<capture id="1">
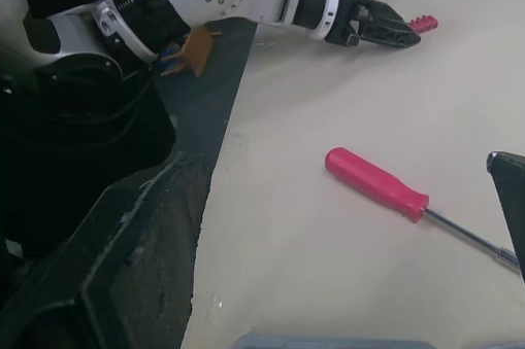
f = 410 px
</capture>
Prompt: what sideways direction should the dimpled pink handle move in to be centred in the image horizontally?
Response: Left.

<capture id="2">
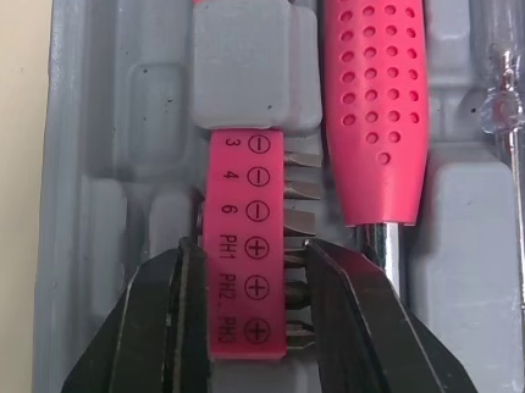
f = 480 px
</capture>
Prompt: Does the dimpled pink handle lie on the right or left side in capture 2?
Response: Right.

